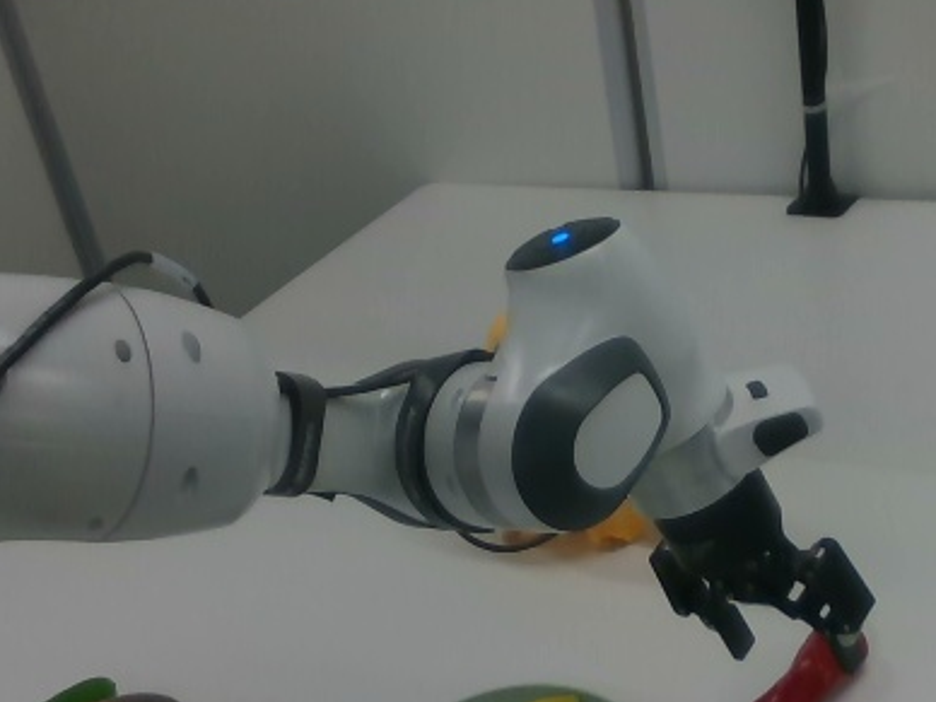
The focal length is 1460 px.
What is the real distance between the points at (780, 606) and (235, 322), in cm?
42.3
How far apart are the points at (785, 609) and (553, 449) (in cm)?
24.2
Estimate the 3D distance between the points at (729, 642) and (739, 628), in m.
0.01
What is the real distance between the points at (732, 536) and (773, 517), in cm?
3.4
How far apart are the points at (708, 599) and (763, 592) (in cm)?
5.6
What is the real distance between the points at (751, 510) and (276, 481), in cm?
28.9
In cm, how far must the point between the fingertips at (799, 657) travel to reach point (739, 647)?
4.5
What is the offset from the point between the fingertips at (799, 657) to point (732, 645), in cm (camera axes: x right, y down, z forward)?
-4.4, -0.7, 1.6
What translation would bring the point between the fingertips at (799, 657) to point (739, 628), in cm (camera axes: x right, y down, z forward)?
-3.9, -1.8, 2.1
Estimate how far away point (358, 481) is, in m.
0.82
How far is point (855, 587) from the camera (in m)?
0.92
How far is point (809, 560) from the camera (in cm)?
89.7
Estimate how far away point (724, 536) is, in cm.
88.9
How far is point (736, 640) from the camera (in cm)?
101.3
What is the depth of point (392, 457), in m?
0.82
